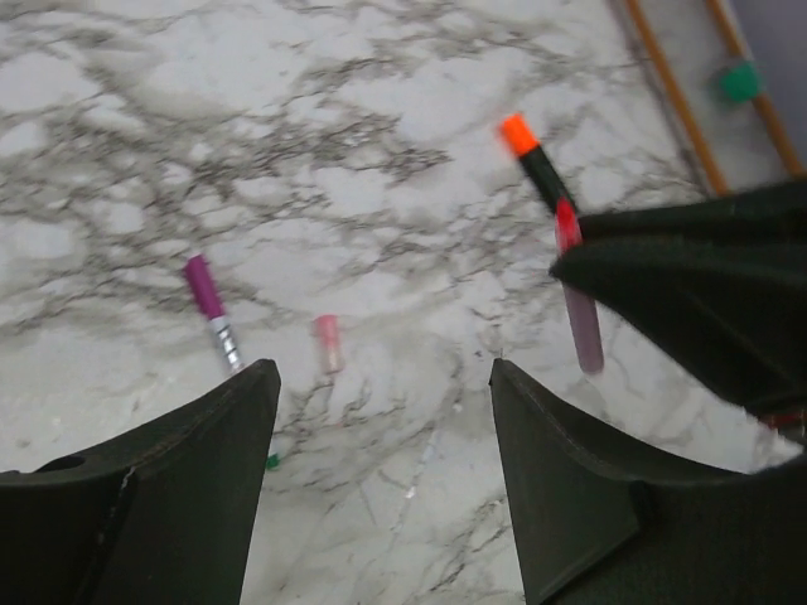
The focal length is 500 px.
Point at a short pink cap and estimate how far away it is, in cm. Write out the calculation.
Pixel: (328, 343)
Endpoints: (324, 315), (332, 373)
Apparent size = √((332 - 324)² + (373 - 315)²) = 59 px
Actual size ≈ 4.2 cm
Depth = focal length × actual size / apparent size = 500 × 4.2 / 59 = 35.6 cm
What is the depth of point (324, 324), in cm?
34.7
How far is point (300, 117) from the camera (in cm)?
37.7
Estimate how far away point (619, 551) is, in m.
0.061
